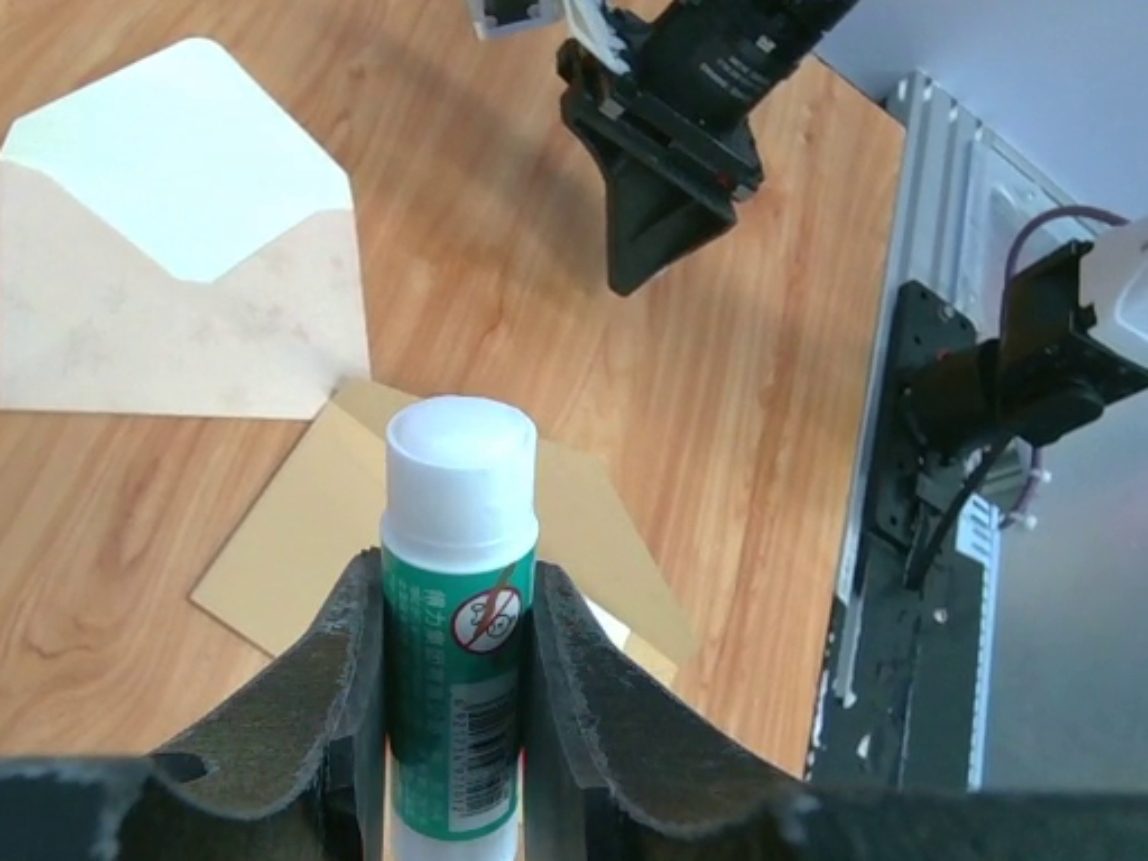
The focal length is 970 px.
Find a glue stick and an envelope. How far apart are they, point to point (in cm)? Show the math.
Glue stick: at (458, 519), depth ≈ 11.2 cm
Envelope: at (173, 211), depth ≈ 43.6 cm
Difference across the image ≈ 18.0 cm
Depth difference = 43.6 − 11.2 = 32.4 cm
Straight-line distance = √(difference across the image² + depth difference²) = √(18.0² + 32.4²) = 37.1 cm
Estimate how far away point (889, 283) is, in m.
0.67
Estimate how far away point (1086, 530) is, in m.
0.69
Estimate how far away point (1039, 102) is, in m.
0.76
